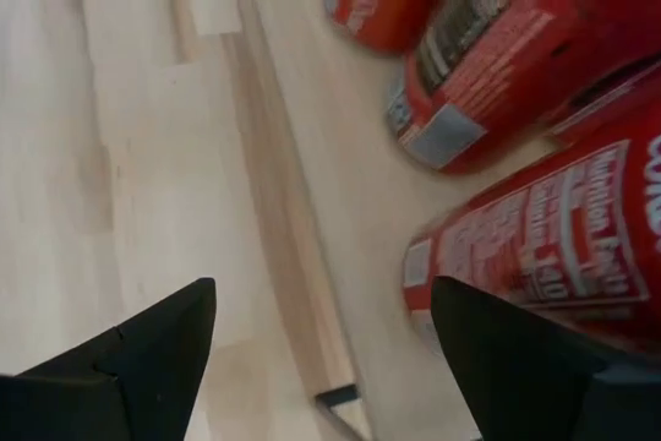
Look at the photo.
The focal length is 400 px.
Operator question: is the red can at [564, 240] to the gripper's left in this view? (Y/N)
N
